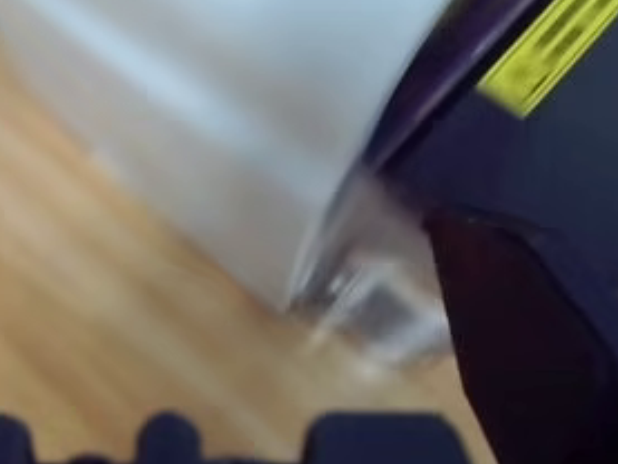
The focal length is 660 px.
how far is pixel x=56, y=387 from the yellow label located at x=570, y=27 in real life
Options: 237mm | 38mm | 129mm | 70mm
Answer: 237mm
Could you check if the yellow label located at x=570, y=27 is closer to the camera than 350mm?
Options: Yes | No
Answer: Yes
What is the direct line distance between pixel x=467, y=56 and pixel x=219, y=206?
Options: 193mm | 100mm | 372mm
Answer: 100mm
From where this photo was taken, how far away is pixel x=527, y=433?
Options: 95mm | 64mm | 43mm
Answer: 95mm
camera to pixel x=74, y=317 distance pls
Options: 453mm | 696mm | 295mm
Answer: 295mm
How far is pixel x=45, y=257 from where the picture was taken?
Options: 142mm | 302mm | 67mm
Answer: 302mm
